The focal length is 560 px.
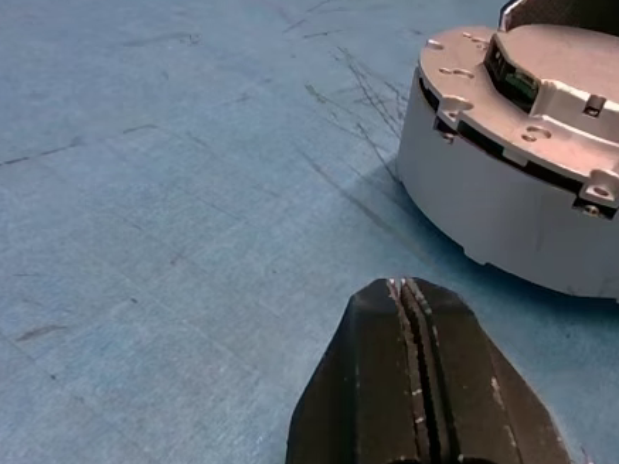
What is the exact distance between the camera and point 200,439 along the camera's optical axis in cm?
9.1

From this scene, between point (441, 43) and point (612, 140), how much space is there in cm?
5.3

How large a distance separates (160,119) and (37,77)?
1.69 inches

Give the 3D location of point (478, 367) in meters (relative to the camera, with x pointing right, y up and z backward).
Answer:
(0.021, -0.017, -0.068)

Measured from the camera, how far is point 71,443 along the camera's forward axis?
0.292 feet

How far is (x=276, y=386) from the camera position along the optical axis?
0.100 metres

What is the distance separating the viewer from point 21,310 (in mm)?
108

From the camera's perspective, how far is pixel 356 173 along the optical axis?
0.515ft

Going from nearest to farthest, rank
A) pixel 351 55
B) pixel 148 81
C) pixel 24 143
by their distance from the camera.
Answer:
pixel 24 143, pixel 148 81, pixel 351 55

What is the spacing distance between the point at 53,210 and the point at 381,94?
0.376ft

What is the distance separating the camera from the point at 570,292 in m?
0.118

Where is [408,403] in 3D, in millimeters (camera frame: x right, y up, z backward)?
(12, -20, -64)

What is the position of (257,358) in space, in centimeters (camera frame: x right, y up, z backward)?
(-1.0, -2.4, -10.5)

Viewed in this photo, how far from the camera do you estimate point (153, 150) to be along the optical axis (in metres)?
0.152

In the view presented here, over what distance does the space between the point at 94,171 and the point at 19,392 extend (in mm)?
63

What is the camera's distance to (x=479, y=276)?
130mm

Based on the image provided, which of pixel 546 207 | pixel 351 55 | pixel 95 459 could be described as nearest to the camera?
pixel 95 459

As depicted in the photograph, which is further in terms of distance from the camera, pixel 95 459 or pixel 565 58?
pixel 565 58

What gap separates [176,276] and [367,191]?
58mm

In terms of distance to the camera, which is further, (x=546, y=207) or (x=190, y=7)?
(x=190, y=7)

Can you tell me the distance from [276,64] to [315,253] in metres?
0.098

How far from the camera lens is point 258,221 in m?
0.136

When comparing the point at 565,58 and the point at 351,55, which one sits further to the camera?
the point at 351,55
